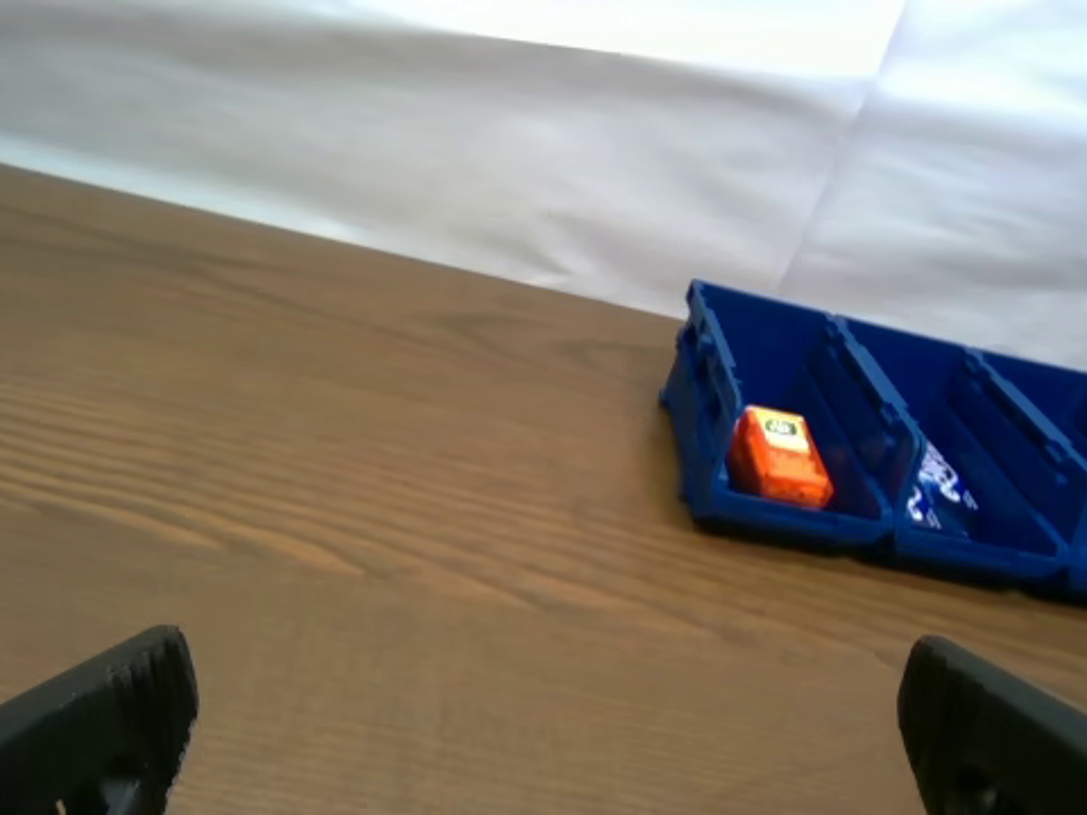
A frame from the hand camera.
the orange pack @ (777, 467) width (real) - 48 mm
